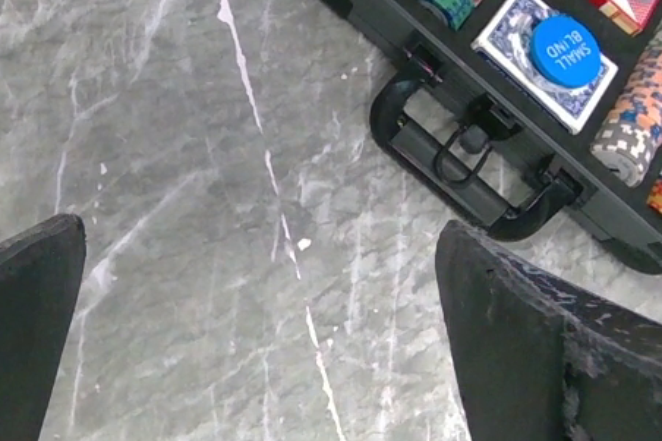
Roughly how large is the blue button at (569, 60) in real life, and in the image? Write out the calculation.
Physical size ≈ 4.8 cm
Edges: (548, 18), (581, 85)
Size in the image = sqrt((581 - 548)^2 + (85 - 18)^2) = 75 px
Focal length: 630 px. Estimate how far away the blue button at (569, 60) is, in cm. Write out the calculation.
Depth = focal length * physical size / size in the image = 630 * 4.8 / 75 = 40.3 cm
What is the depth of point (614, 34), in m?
0.45
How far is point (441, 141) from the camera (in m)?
0.44
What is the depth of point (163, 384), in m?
0.34
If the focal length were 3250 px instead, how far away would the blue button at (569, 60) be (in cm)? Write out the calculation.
Depth = focal length * physical size / size in the image = 3250 * 4.8 / 75 = 208.0 cm
